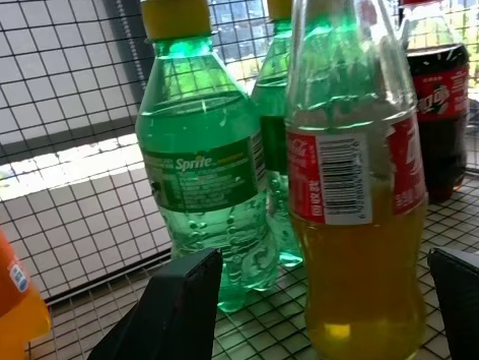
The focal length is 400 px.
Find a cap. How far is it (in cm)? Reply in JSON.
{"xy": [173, 15], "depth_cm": 17.5}
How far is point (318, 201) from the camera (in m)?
0.15
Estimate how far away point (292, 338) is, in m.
0.22
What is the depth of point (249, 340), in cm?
22.0
